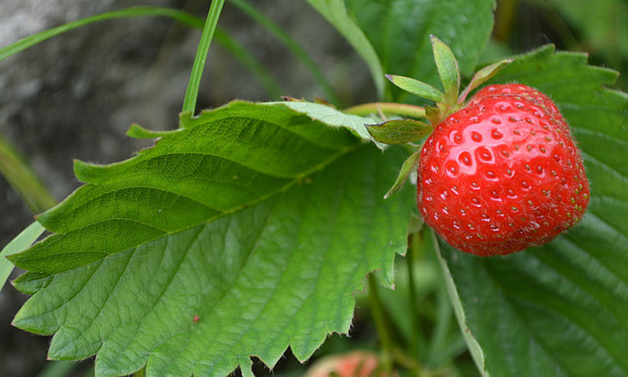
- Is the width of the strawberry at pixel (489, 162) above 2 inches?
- no
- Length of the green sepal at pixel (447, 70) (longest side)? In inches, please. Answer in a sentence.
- Lengthwise, the green sepal at pixel (447, 70) comes in at around 0.4 inches.
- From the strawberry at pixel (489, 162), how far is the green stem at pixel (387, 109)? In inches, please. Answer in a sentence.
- The Euclidean distance from the strawberry at pixel (489, 162) to the green stem at pixel (387, 109) measures 1.0 inches.
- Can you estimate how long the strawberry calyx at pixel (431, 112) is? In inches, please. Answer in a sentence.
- Tip to tip, the strawberry calyx at pixel (431, 112) measures about 1.0 inches.
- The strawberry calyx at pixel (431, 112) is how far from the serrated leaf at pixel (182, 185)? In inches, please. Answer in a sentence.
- In the real scene, the serrated leaf at pixel (182, 185) and the strawberry calyx at pixel (431, 112) are separated by 1.5 inches, point to point.
